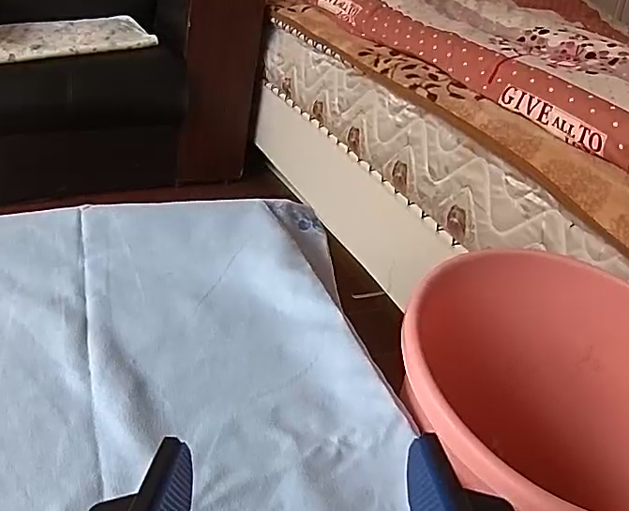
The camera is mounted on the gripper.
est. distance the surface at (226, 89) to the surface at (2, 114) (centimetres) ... 53.0
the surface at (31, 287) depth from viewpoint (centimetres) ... 31.9
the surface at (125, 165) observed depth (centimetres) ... 132.4
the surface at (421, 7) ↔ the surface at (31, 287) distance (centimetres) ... 100.3
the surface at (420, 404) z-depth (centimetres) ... 26.3
